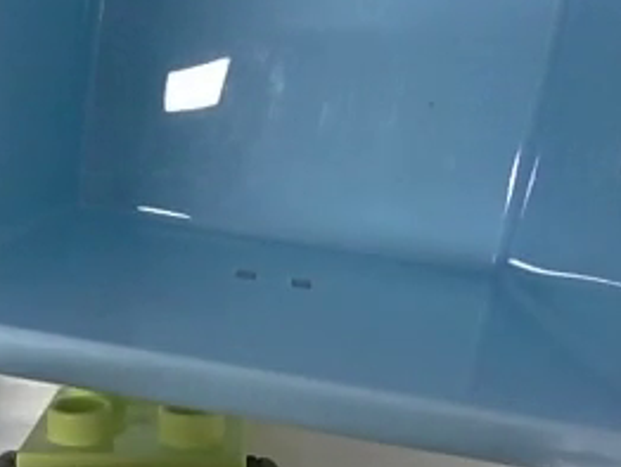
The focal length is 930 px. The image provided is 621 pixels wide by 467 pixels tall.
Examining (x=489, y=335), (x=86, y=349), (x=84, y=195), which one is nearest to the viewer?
(x=86, y=349)

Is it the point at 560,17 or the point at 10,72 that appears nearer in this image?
the point at 10,72

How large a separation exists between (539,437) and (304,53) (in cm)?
8.4

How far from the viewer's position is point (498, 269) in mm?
148

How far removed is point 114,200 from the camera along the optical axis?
149 mm

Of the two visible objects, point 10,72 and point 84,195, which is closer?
point 10,72

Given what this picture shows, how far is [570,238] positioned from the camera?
0.124m

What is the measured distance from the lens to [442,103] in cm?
14.8

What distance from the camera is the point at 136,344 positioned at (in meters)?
0.078

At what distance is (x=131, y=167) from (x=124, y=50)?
1.8 cm

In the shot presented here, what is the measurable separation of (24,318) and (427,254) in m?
0.083

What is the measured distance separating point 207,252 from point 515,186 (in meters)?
0.050

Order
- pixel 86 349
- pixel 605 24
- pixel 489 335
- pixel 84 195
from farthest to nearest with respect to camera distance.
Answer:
pixel 84 195 → pixel 605 24 → pixel 489 335 → pixel 86 349

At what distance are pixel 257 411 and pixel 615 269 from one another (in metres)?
0.046

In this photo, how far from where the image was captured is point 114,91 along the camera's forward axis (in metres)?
0.147

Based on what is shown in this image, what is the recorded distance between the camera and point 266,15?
14.6 cm

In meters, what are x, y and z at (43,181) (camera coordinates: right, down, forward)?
(-0.037, -0.007, 0.129)

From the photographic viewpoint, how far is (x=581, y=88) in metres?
0.132

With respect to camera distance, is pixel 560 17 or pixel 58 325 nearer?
pixel 58 325

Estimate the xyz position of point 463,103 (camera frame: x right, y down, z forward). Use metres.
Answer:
(0.022, -0.019, 0.148)

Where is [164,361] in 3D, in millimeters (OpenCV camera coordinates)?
(-12, 11, 77)

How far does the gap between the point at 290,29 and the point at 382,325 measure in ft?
0.201

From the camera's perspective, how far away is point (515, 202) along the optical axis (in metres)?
0.149
